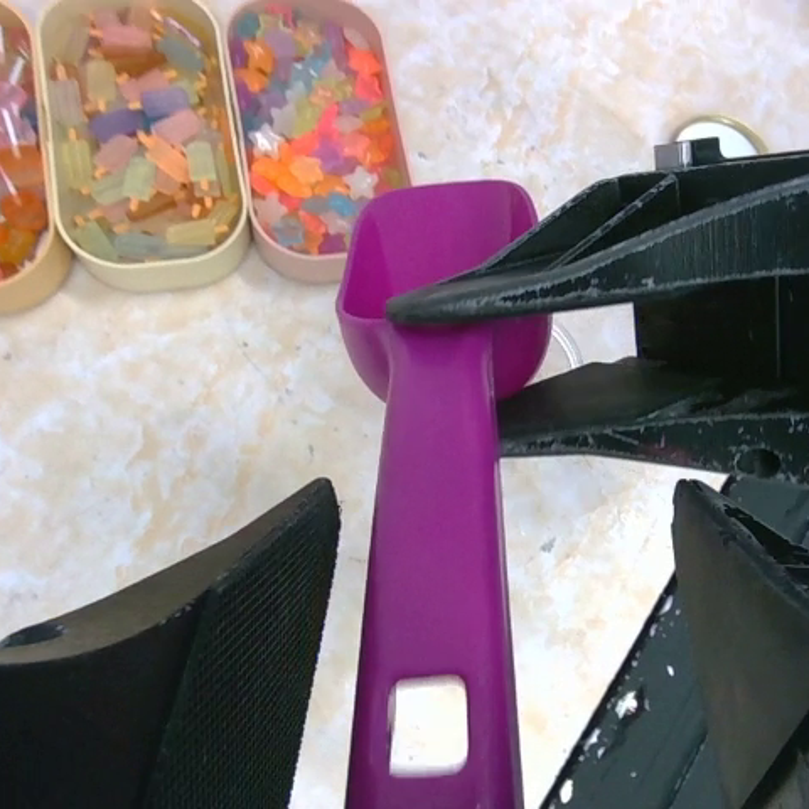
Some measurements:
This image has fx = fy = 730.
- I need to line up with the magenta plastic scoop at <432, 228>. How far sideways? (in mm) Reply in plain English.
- Lining my fingers up with the magenta plastic scoop at <432, 228> takes a sideways move of 24 millimetres left.
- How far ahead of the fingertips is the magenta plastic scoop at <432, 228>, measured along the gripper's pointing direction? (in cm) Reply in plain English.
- Depth-wise, along the approach, the magenta plastic scoop at <432, 228> lies in front of the fingers by 11.2 centimetres.
